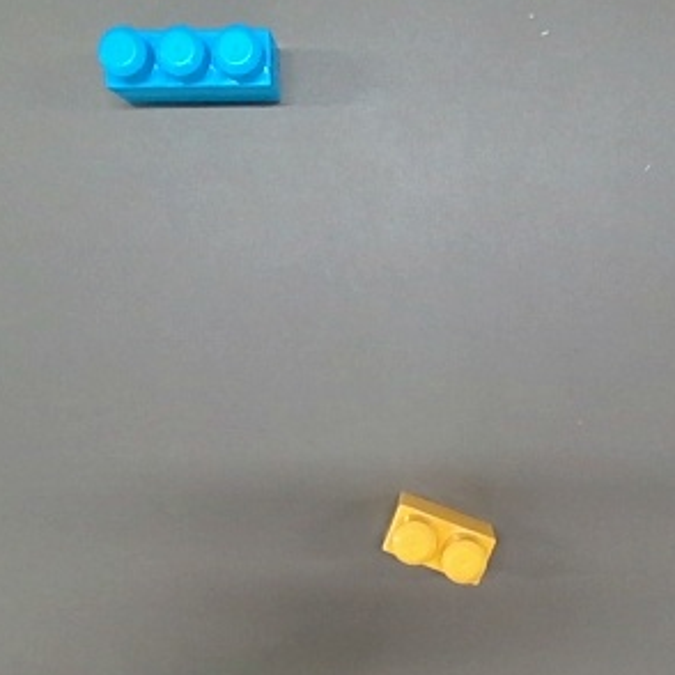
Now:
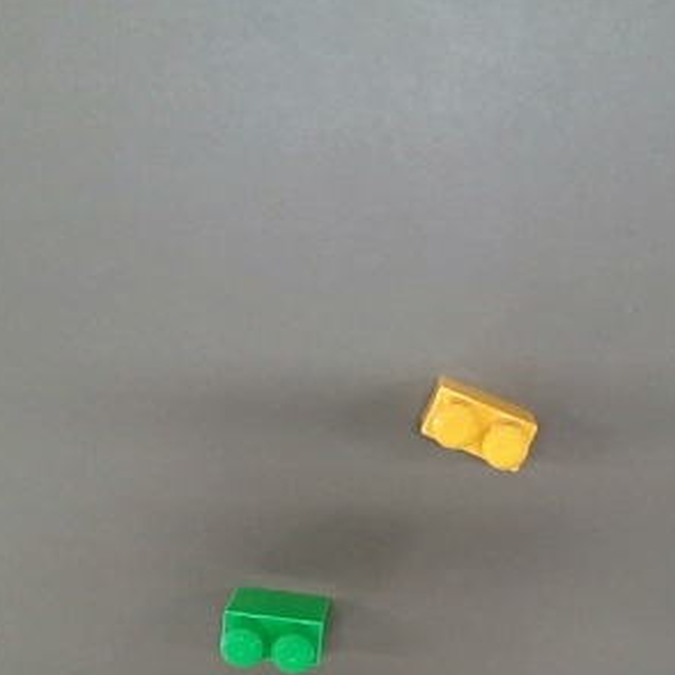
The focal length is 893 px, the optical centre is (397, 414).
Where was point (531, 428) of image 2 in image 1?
[490, 541]
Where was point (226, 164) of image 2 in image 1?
[189, 297]
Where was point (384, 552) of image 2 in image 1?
[352, 668]
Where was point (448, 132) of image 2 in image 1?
[399, 261]
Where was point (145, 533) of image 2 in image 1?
[114, 657]
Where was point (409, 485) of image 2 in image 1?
[374, 601]
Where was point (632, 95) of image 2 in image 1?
[570, 223]
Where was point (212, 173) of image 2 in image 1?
[176, 306]
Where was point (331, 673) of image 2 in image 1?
out of view
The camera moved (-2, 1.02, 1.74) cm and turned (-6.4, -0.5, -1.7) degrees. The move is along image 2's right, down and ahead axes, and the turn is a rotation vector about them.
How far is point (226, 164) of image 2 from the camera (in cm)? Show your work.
In image 1: (189, 297)
Lens distortion: small
Without the rotation = (189, 297) rotated by (6.4, 0.5, 1.7) degrees = (198, 188)
Shift in x = 198 − 226 = -28 px
Pixels from centre = 198 − 397 = -199 px
Depth = (focal length × move right − pixels from centre × move ahead) ÷ shift = (893 × (-2) − (-199) × 1.74) ÷ (-28) = (-1786 − (-346.26)) ÷ (-28) = -1439.74 ÷ (-28) = 51.4 cm
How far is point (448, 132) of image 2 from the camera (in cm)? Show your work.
In image 1: (399, 261)
Lens distortion: small
Without the rotation = (399, 261) rotated by (6.4, 0.5, 1.7) degrees = (413, 156)
Shift in x = 413 − 448 = -35 px
Pixels from centre = 413 − 397 = 16 px
Depth = (focal length × move right − pixels from centre × move ahead) ÷ shift = (893 × (-2) − 16 × 1.74) ÷ (-35) = (-1786 − 27.84) ÷ (-35) = -1813.84 ÷ (-35) = 51.8 cm
